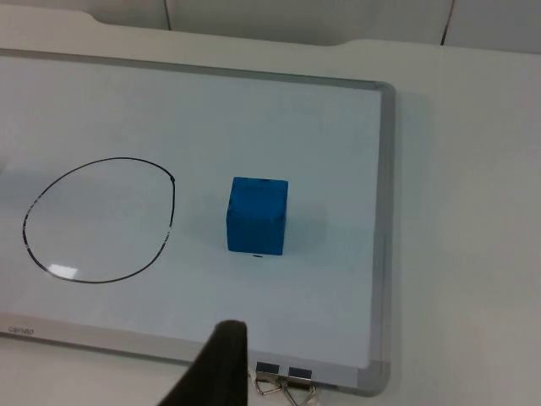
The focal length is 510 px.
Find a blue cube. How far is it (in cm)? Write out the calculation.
Location: (258, 200)
Edge pixels: (253, 253), (259, 180)
Span in the image = sqrt((259 - 253)**2 + (253 - 180)**2) = 73 px
Actual span ~ 6.7 cm
Depth = focal length * actual span / span in the image = 510 * 6.7 / 73 = 46.8 cm
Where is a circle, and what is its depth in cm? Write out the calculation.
Location: (98, 224)
Edge pixels: (24, 216), (171, 223)
Span in the image = sqrt((171 - 24)**2 + (223 - 216)**2) = 147 px
Actual span ~ 14.3 cm
Depth = focal length * actual span / span in the image = 510 * 14.3 / 147 = 49.6 cm
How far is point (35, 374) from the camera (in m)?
0.403
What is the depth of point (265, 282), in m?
0.449
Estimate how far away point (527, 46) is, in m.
0.690
